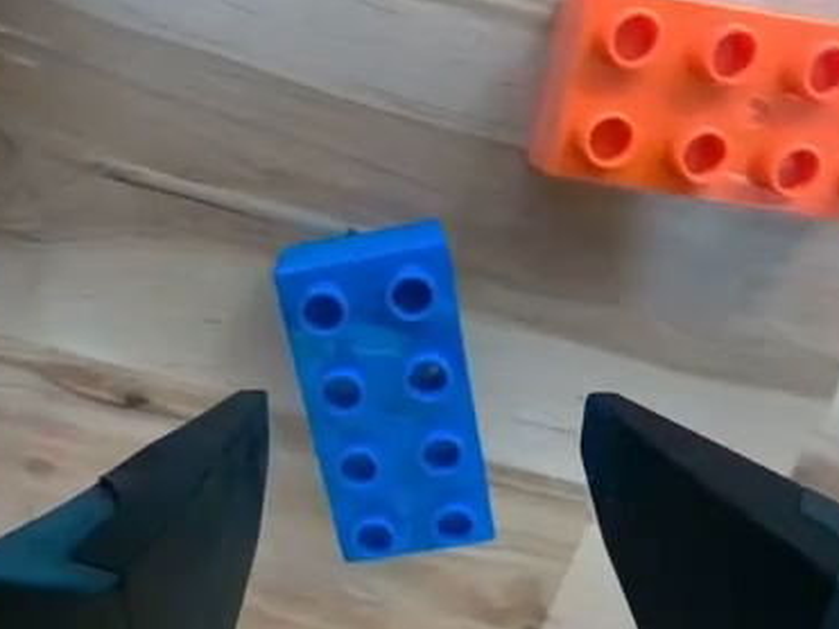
### quick check: the orange brick @ (749, 102) left or right of the tool tip
right

### how far is the hand from the blue brick @ (387, 397) at the finger tips
Answer in mm.
about 30mm

### how far ahead of the gripper tips is the orange brick @ (749, 102) along its axis
Answer in mm.
about 28mm

### In the wrist cam view, is the orange brick @ (749, 102) up or down from where the gripper points, and by how much? Answer in mm.
up: 45mm

